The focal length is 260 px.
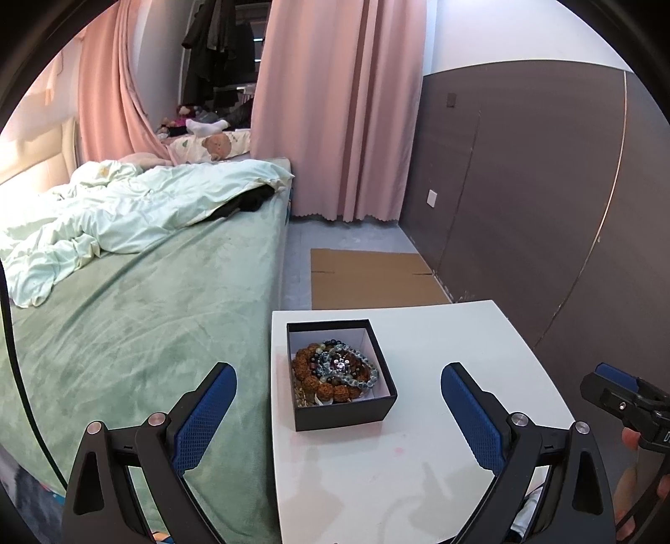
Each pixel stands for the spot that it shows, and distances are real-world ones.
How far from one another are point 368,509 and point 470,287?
1.069 m

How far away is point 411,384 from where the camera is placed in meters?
0.318

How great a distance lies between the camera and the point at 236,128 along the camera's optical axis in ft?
4.757

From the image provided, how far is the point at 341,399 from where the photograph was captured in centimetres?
26.1

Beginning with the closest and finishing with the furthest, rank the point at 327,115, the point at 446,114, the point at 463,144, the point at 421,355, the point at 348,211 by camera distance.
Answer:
the point at 421,355, the point at 463,144, the point at 446,114, the point at 327,115, the point at 348,211

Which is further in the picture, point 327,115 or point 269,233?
point 327,115

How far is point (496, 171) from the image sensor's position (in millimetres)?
823

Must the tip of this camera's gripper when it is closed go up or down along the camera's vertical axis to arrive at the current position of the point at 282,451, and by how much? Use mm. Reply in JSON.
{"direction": "down", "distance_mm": 135}

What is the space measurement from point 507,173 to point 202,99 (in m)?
2.245

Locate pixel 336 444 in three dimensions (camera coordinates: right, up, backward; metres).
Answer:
(0.000, -0.167, -0.245)

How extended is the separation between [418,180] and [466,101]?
665mm

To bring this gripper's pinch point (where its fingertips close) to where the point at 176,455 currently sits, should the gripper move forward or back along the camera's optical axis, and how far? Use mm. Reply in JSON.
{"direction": "back", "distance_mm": 77}

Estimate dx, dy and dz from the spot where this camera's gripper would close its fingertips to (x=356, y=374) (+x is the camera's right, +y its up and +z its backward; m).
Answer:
(0.023, -0.063, -0.161)

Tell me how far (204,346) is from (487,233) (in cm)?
106.5

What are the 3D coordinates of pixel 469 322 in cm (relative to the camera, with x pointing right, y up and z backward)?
(24.0, -5.7, -42.1)

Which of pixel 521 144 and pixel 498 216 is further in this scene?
pixel 498 216

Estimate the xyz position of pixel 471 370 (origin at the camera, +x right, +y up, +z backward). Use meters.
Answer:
(0.203, -0.120, -0.339)

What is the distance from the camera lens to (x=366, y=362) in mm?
296

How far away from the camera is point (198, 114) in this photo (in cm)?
178.5

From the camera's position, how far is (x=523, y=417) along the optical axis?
0.200 feet

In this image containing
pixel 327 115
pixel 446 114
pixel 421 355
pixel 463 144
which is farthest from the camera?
pixel 327 115

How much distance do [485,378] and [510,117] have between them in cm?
98.5

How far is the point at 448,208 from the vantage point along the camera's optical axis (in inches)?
47.79

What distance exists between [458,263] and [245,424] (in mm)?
1175

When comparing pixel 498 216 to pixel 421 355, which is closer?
pixel 421 355

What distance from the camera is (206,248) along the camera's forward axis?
543mm

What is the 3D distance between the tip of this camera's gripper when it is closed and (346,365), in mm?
185
